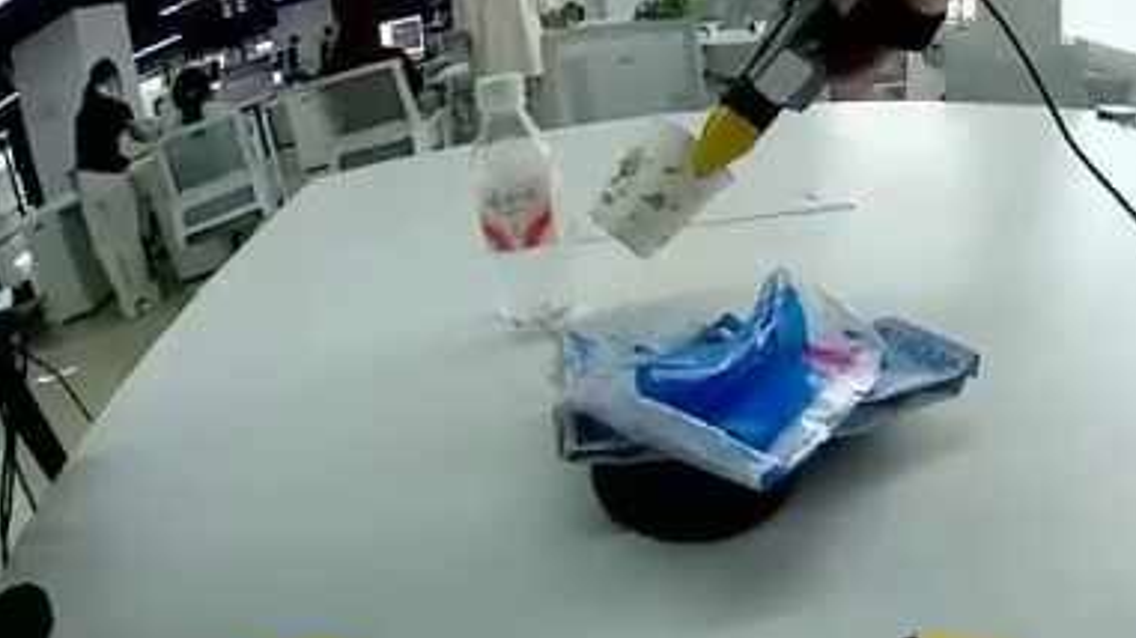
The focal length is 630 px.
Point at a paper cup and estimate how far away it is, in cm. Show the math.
Pixel: (654, 192)
Opposite edges: (609, 234), (694, 149)
Size in pixels = √((694 - 609)² + (234 - 149)²) = 120 px
Physical size ≈ 7.7 cm
Distance = focal length × physical size / size in pixels = 630 × 7.7 / 120 = 40.4 cm
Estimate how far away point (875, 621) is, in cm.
21.8
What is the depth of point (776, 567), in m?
0.249
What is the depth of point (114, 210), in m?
2.480
